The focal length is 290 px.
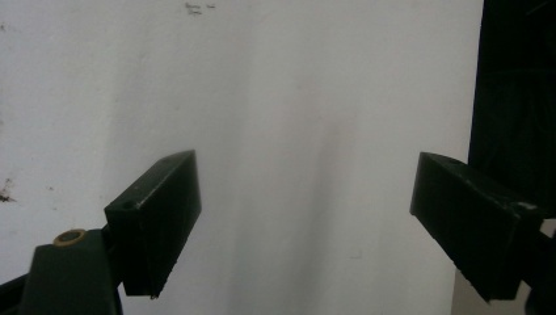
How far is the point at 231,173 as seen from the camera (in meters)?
0.159

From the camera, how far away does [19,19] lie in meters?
0.151

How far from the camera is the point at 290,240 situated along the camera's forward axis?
16.2 centimetres

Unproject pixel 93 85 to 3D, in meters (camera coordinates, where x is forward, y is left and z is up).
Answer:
(0.154, 0.100, 0.039)

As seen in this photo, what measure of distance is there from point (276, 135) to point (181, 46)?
7.1 centimetres

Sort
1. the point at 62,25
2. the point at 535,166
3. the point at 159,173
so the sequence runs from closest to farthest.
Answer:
1. the point at 159,173
2. the point at 62,25
3. the point at 535,166

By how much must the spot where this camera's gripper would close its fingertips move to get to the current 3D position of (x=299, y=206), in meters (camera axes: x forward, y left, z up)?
(0.048, -0.003, -0.020)

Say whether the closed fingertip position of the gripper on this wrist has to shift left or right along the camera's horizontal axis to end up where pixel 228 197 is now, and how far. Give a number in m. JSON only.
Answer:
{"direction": "left", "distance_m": 0.037}

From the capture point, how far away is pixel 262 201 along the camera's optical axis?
0.160m

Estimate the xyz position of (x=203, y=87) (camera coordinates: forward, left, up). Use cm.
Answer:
(15.6, 4.1, 3.9)

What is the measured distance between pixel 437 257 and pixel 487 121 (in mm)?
177

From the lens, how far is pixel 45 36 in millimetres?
152

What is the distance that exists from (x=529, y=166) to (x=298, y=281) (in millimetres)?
256

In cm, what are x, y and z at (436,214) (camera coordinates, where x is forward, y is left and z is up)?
(9.1, -5.1, -1.8)

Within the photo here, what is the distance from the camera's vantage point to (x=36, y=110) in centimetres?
15.3

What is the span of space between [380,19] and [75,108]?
0.577 ft

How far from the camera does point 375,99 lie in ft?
0.528

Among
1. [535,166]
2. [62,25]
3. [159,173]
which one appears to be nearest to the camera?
[159,173]

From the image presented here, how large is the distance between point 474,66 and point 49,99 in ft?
0.781

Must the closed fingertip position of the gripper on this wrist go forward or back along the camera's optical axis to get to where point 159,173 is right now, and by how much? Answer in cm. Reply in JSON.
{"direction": "back", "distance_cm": 2.9}

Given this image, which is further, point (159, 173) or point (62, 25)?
point (62, 25)

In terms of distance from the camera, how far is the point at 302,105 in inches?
6.27

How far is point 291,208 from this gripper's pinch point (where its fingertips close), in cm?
5.2

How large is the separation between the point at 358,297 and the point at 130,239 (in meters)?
0.142

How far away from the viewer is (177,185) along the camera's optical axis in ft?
0.291

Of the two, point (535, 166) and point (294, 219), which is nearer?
point (294, 219)
